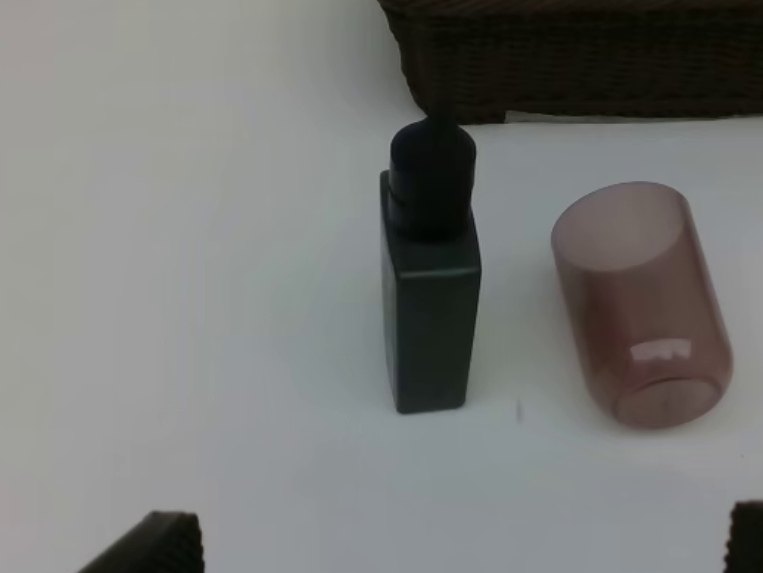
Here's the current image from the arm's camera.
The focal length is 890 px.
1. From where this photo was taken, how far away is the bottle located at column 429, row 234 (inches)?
12.8 inches from the camera.
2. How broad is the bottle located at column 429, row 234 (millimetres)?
Just about 36 millimetres.
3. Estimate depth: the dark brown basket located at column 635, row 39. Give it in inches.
18.8 inches, roughly.
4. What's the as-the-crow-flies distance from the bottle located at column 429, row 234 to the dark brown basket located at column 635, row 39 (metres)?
It comes to 0.220 metres.
